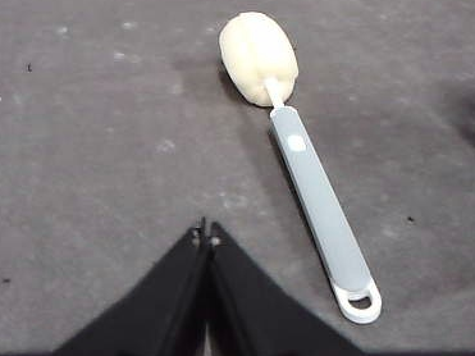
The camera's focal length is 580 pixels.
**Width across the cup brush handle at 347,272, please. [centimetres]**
1.9 cm

